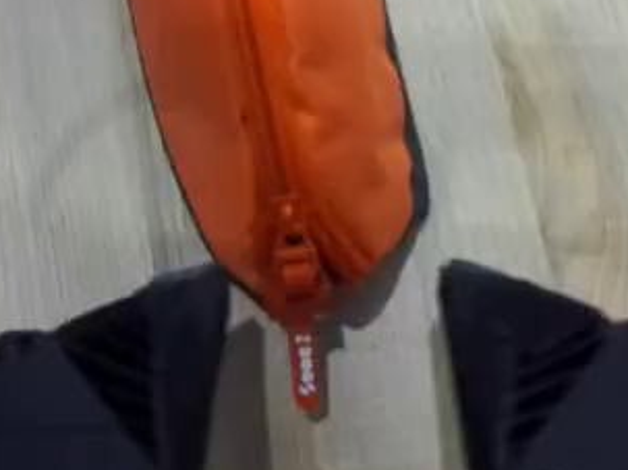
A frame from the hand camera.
Q: Estimate the camera's range to pixel (x=104, y=71).
1. 28 cm
2. 14 cm
3. 7 cm
A: 1. 28 cm
Q: Need to know the nearer one: pixel (x=498, y=11) or pixel (x=224, y=52).
1. pixel (x=498, y=11)
2. pixel (x=224, y=52)
A: 2. pixel (x=224, y=52)
Q: From the camera's point of view, how much farther is pixel (x=421, y=437) than pixel (x=332, y=59)?
1. 3 cm
2. 4 cm
3. 1 cm
4. 2 cm
A: 2. 4 cm
Q: How far is pixel (x=421, y=437) from pixel (x=104, y=71)?
1. 35 cm
2. 17 cm
A: 2. 17 cm
